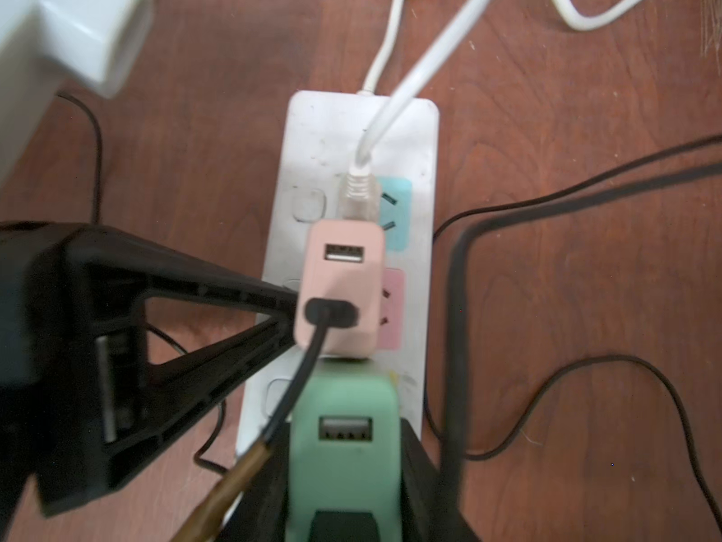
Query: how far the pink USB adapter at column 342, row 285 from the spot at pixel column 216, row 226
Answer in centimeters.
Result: 12.1cm.
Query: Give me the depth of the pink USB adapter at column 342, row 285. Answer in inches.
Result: 3.4in.
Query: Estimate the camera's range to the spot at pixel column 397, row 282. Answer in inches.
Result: 5.4in.
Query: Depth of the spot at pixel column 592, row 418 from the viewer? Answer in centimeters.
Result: 15.2cm.
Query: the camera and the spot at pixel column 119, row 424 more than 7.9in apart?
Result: No.
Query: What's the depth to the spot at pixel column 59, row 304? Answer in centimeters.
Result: 6.9cm.
